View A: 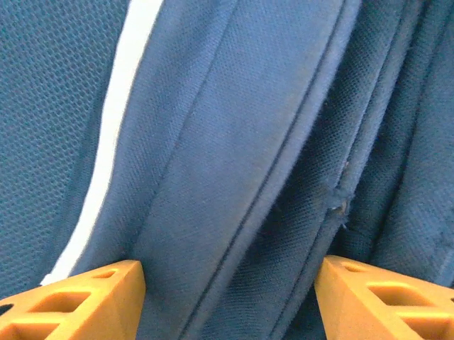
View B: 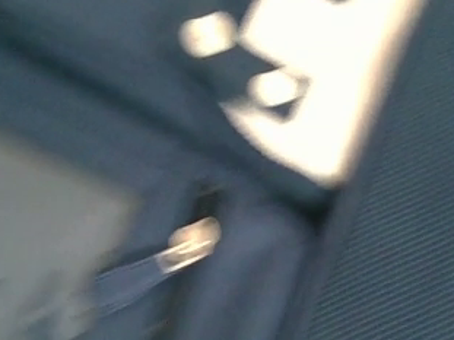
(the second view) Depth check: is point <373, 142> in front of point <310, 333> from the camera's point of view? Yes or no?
No

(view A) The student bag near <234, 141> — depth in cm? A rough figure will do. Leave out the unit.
8

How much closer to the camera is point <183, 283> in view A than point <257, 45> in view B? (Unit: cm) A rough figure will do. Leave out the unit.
15

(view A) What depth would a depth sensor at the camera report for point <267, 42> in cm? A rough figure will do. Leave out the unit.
8

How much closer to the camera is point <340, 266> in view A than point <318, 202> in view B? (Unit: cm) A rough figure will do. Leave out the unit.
15

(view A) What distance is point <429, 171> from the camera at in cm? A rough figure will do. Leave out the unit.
7

